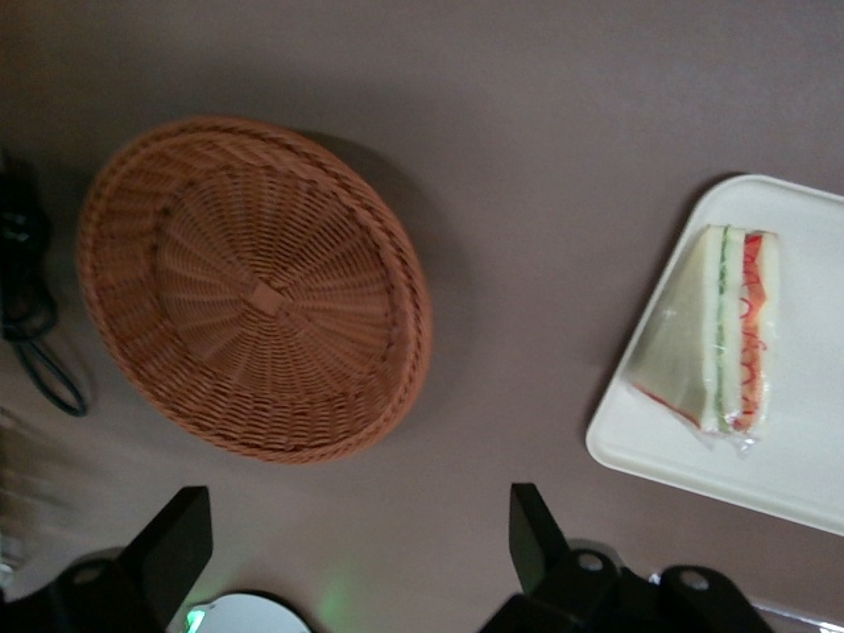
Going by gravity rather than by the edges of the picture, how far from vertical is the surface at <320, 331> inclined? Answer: 87 degrees.
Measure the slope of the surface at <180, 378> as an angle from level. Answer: 58 degrees.
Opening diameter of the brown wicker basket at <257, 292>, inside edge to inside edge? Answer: 27.4 centimetres.
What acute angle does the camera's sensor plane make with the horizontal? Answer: 27 degrees.
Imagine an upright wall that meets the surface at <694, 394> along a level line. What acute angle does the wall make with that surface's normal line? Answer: 76 degrees.
